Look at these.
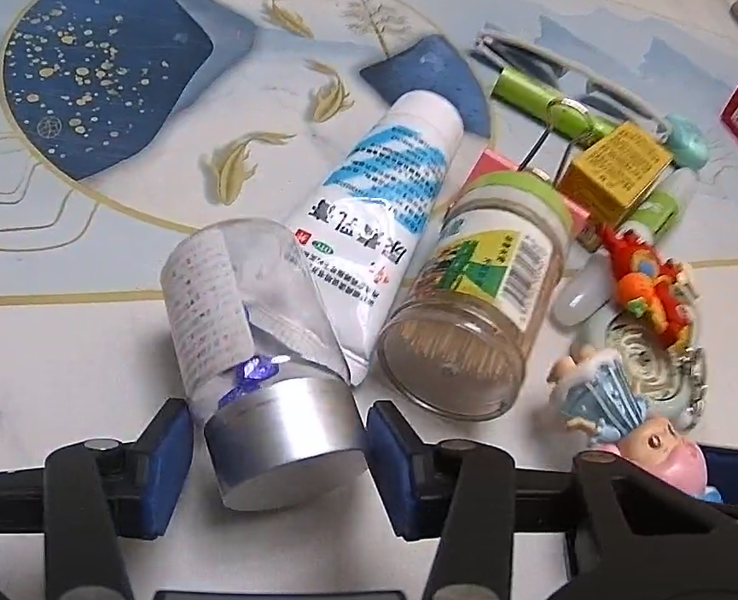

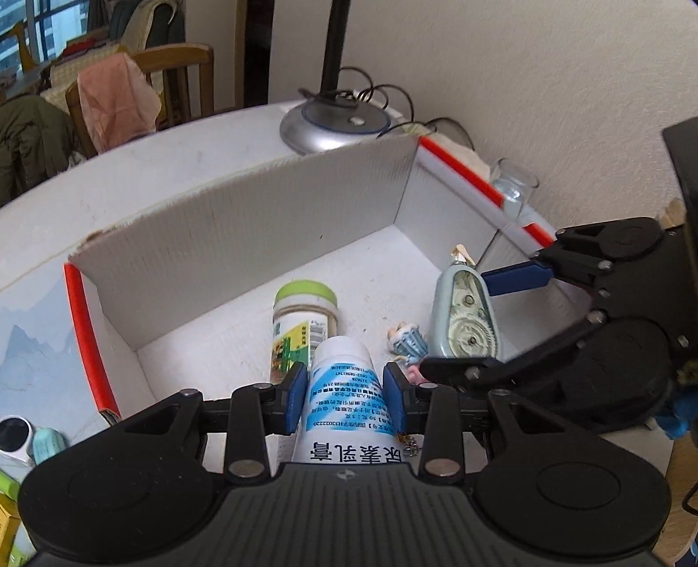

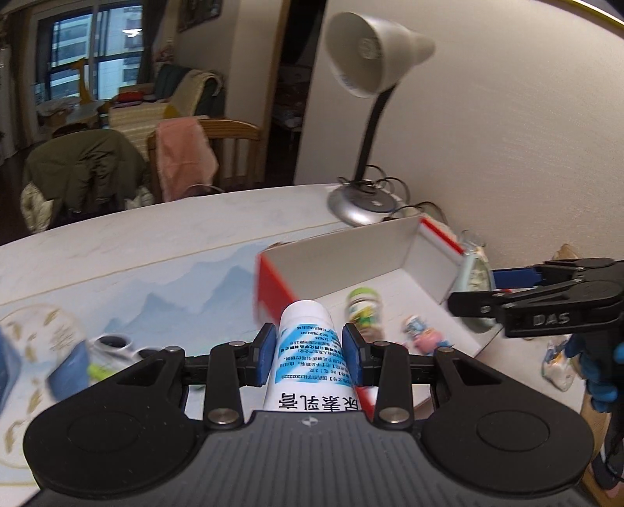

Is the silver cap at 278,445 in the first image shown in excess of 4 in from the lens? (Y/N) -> Y.
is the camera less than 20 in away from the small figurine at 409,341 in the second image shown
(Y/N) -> Y.
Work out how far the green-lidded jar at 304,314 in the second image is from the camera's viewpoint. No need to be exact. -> Looks like 8 in.
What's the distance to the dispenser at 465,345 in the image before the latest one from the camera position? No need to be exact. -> Looks like 7 in.
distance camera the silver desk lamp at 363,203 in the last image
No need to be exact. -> The depth is 24 in.
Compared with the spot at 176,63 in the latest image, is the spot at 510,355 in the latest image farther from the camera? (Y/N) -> N.
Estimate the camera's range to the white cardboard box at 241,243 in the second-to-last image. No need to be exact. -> Close to 9 in.
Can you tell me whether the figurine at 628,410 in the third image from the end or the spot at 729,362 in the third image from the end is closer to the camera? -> It's the figurine at 628,410 in the third image from the end.
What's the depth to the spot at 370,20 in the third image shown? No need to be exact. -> 11 in or so.
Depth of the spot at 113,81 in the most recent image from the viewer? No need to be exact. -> Around 120 in.
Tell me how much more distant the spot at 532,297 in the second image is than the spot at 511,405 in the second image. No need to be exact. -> Something like 6 in.
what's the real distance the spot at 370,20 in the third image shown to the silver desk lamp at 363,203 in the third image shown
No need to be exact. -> Roughly 15 in.
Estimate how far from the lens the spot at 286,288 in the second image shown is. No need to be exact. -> Close to 9 in.
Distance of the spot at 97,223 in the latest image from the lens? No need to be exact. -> About 18 in from the camera.
